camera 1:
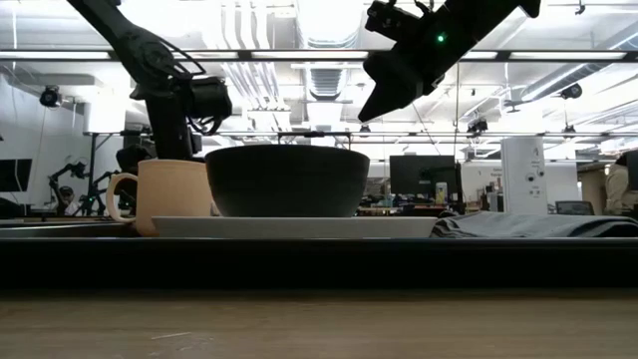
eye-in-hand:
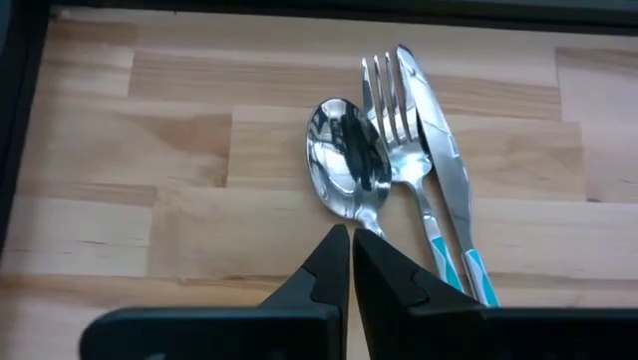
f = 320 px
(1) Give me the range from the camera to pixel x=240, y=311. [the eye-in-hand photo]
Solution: About 1.4 in
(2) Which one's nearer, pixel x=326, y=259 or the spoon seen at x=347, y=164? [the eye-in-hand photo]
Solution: Pixel x=326, y=259
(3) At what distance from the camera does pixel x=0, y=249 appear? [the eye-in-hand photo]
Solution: About 5.9 in
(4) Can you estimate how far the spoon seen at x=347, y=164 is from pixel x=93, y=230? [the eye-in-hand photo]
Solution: About 4.9 in
